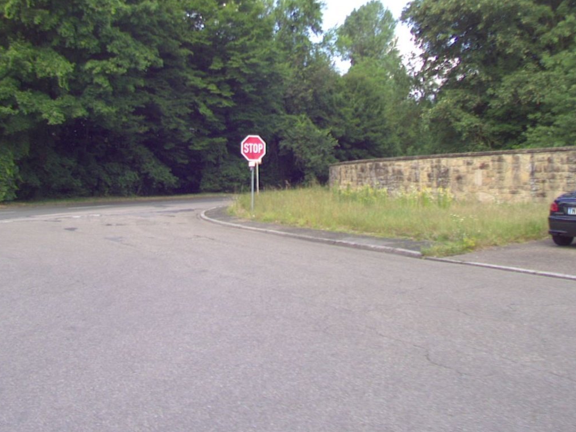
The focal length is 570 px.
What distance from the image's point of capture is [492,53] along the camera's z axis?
134 ft

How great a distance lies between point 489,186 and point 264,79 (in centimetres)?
2259

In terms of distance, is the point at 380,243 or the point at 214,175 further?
the point at 214,175

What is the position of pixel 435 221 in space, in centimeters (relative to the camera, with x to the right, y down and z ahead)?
(340, 10, 1378)

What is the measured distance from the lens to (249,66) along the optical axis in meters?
39.8

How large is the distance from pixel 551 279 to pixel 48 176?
30.0 meters

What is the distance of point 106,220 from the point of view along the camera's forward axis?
2040 cm

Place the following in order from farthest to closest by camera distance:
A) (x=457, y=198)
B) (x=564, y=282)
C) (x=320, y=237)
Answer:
(x=457, y=198) → (x=320, y=237) → (x=564, y=282)

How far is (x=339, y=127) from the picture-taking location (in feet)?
231

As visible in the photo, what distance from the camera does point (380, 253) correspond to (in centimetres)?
1184

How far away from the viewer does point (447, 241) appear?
12627 millimetres

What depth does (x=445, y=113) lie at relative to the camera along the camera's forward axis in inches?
1474

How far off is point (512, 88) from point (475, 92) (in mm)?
5116

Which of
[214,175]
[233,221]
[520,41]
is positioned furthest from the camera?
[214,175]

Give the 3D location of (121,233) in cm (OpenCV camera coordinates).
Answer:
(-456, 48, 1520)

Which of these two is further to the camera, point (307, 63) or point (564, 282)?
point (307, 63)

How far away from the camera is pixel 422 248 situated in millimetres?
11660

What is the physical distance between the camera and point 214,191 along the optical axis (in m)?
43.7

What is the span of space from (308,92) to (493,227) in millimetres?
45668

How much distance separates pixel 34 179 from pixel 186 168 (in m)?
16.1

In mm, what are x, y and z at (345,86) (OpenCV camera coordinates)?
(7517, -16635, 74932)

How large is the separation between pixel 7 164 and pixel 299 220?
17.6m

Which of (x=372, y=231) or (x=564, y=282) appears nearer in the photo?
(x=564, y=282)
